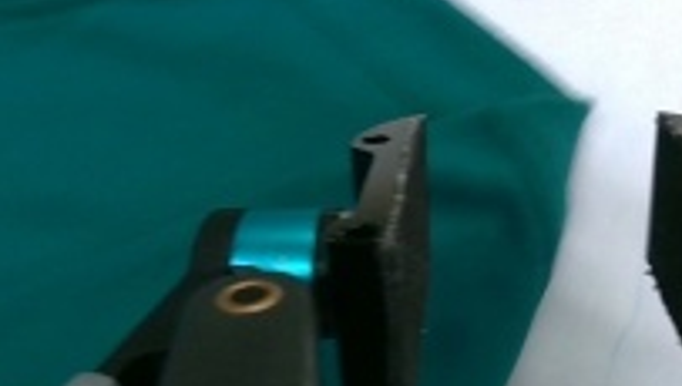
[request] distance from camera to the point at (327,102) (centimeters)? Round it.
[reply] 15 centimeters
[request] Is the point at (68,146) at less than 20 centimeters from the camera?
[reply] yes
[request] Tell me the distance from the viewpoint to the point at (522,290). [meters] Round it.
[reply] 0.12 meters
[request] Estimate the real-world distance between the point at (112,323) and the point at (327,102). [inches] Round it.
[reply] 2 inches
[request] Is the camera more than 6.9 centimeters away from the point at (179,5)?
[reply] yes
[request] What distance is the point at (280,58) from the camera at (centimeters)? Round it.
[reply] 16 centimeters
